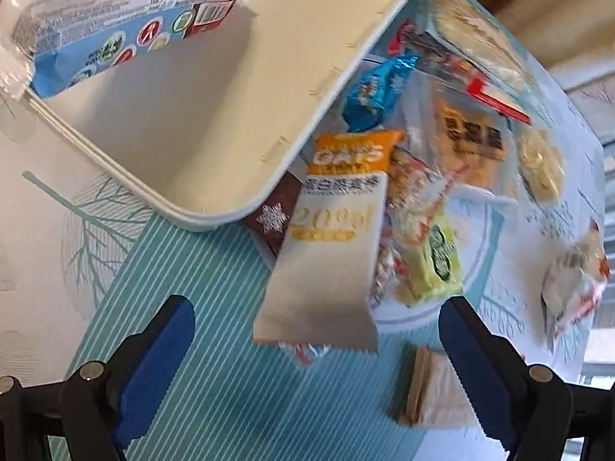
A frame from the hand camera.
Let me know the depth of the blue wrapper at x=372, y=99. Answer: 19.5 centimeters
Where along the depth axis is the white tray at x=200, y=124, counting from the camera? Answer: 19.6 centimeters
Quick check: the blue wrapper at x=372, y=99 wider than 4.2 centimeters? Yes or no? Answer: no
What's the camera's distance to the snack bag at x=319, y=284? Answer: 14.0 centimeters
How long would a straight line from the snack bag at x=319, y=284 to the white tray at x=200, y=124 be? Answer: 12.0 centimeters
